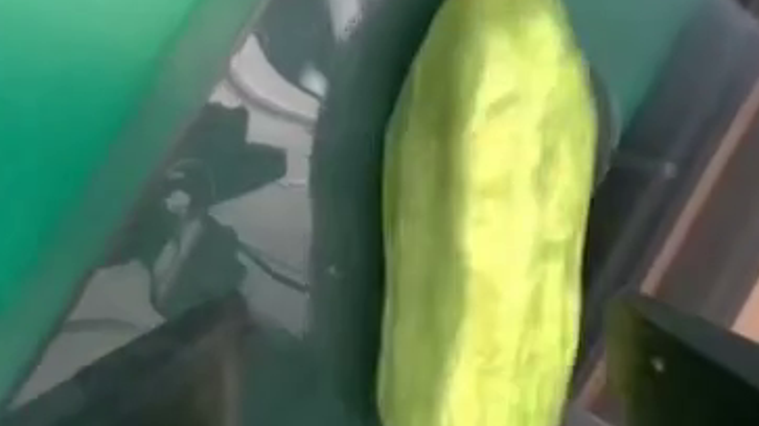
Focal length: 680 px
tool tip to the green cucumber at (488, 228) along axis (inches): 1.2
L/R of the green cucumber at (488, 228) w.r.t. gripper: right
